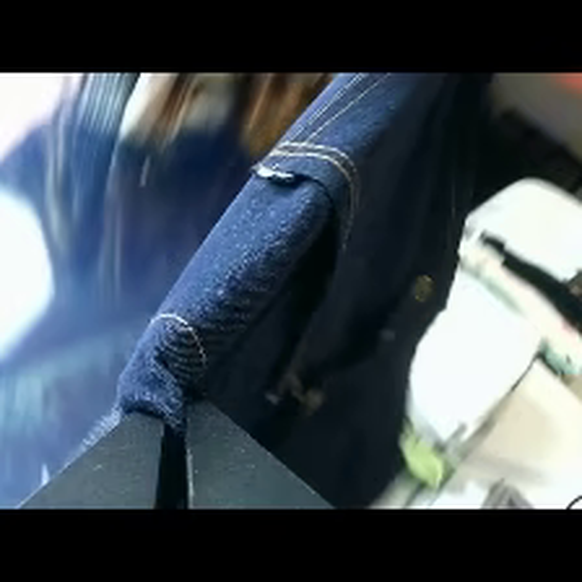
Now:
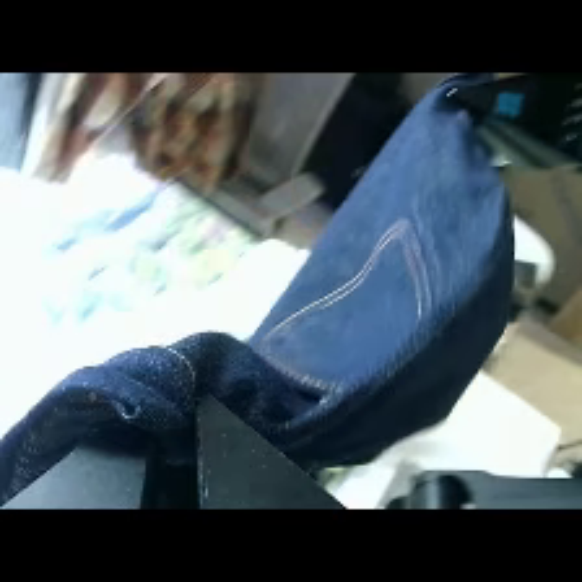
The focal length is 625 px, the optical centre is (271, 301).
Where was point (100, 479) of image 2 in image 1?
on the gripper
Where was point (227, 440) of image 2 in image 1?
on the gripper
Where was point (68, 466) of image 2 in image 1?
on the gripper
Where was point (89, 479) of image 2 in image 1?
on the gripper
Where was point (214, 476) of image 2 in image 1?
on the gripper
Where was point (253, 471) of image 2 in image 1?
on the gripper
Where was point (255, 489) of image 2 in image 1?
on the gripper
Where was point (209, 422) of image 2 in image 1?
on the gripper
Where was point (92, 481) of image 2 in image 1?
on the gripper
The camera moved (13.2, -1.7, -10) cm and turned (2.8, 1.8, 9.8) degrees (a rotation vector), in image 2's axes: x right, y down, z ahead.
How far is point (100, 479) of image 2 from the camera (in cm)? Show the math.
In image 1: it moves with the camera, so can't triangulate
Depth ≈ 10.8 cm
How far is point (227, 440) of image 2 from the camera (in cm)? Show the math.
In image 1: it moves with the camera, so can't triangulate
Depth ≈ 12.6 cm
